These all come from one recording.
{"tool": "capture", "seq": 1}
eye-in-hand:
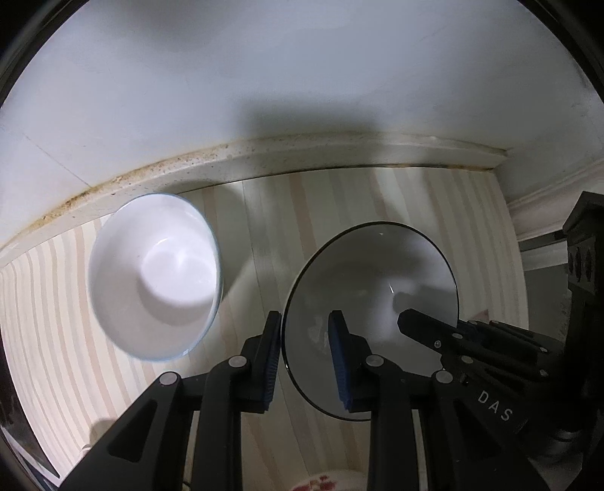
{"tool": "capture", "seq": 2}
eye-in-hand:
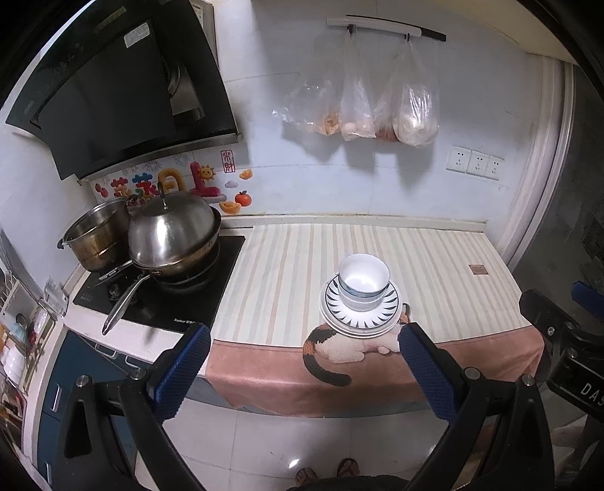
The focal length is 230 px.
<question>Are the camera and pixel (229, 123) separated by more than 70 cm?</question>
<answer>no</answer>
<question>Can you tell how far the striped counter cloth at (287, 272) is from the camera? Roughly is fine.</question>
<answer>roughly 67 cm</answer>
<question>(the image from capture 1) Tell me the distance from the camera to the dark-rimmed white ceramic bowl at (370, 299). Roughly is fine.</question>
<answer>roughly 15 cm</answer>
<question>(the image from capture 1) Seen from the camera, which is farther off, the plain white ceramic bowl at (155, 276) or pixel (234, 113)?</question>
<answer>the plain white ceramic bowl at (155, 276)</answer>
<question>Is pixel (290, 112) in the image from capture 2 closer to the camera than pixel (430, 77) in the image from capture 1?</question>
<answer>no</answer>
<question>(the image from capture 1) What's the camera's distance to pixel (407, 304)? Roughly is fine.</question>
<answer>roughly 15 cm</answer>
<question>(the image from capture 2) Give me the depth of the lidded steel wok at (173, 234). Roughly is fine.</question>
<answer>roughly 51 cm</answer>
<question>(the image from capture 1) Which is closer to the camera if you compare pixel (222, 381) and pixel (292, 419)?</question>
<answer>pixel (222, 381)</answer>
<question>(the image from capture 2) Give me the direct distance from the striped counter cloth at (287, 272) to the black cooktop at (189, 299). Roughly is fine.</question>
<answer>roughly 30 cm</answer>
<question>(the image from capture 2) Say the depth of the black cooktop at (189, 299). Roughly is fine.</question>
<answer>roughly 60 cm</answer>
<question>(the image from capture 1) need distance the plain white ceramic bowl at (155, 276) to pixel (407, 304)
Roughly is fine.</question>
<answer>roughly 22 cm</answer>
